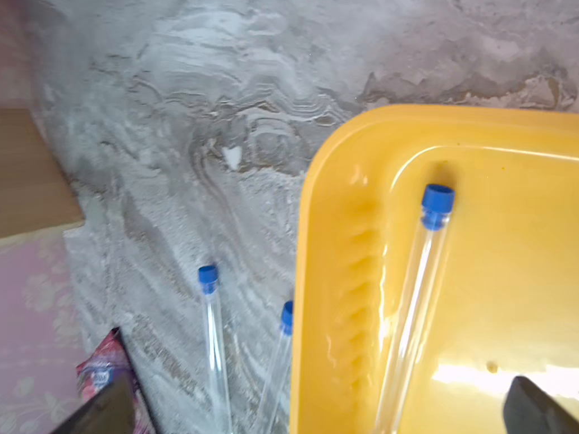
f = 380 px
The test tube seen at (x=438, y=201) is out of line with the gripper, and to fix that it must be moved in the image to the left.
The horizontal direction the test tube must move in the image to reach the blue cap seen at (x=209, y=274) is left.
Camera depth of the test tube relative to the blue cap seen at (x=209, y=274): closer.
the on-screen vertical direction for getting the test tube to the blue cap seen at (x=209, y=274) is down
